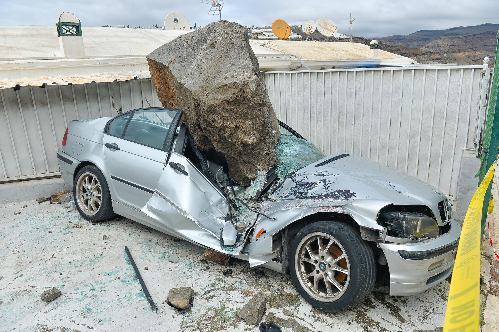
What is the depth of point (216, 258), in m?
3.55
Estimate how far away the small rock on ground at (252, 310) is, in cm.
273.0
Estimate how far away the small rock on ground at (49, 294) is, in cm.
299.6
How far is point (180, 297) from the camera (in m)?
2.91
